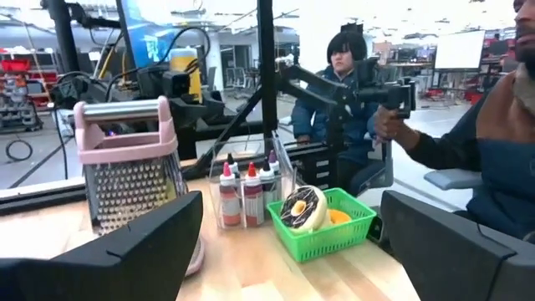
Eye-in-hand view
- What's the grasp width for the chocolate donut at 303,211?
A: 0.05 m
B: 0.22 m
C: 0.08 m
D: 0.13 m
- C
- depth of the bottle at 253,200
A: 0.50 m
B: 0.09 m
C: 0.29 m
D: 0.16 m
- A
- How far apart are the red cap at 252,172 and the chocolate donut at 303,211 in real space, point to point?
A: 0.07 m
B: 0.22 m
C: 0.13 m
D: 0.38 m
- C
